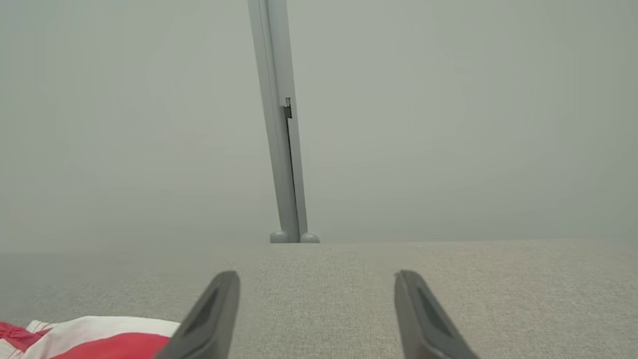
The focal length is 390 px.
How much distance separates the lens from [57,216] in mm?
866

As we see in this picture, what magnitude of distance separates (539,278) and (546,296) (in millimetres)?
36

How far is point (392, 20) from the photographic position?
64.9 cm

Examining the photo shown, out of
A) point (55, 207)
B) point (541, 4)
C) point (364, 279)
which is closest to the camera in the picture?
point (364, 279)

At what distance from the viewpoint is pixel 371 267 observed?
15.76 inches

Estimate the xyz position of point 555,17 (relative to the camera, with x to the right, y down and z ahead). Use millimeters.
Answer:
(347, -235, 616)

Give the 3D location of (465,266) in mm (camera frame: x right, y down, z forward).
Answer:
(152, 90, 395)

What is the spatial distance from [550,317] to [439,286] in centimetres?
9.3

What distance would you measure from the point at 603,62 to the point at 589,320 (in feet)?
1.581

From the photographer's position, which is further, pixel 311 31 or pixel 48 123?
pixel 48 123

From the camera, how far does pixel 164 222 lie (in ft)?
2.748

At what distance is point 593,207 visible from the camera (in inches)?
27.35

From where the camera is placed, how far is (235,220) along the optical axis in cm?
81.6

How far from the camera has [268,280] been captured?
382 mm

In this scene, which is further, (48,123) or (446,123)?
(48,123)

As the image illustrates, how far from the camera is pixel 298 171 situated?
2.476ft

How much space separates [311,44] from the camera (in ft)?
2.220

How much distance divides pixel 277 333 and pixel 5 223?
36.73 inches

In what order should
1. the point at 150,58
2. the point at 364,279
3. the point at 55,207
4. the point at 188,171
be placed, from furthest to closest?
1. the point at 55,207
2. the point at 188,171
3. the point at 150,58
4. the point at 364,279

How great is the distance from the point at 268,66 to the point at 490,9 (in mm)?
358

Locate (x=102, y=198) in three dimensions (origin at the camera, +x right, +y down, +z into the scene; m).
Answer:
(-0.474, 0.041, 0.837)

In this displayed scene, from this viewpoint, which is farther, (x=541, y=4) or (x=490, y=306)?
(x=541, y=4)

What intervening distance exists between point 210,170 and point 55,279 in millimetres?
395
